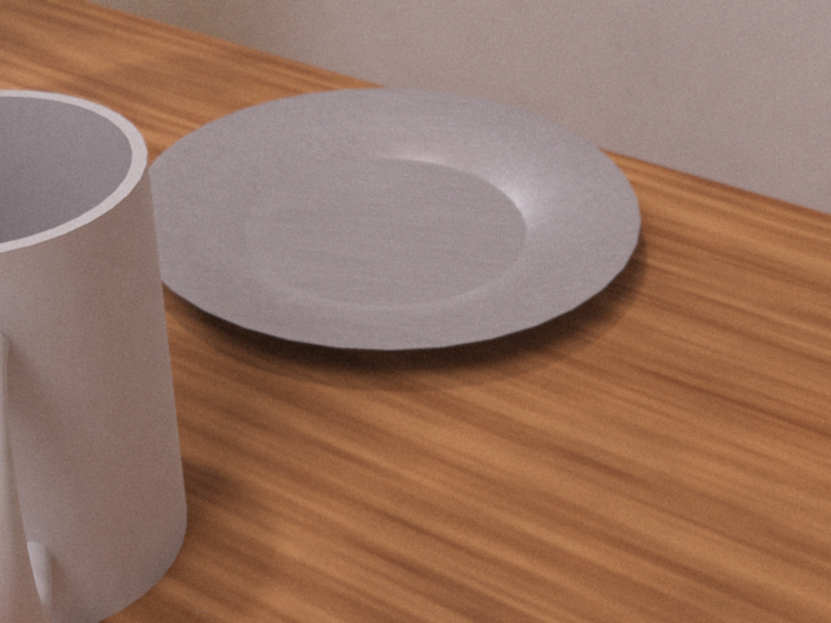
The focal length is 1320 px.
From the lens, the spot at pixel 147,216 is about 28 cm away.
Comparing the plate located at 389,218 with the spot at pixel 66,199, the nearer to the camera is the spot at pixel 66,199.
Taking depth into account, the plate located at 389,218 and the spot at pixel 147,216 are 18 cm apart.
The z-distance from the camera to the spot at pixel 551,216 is 44 cm.
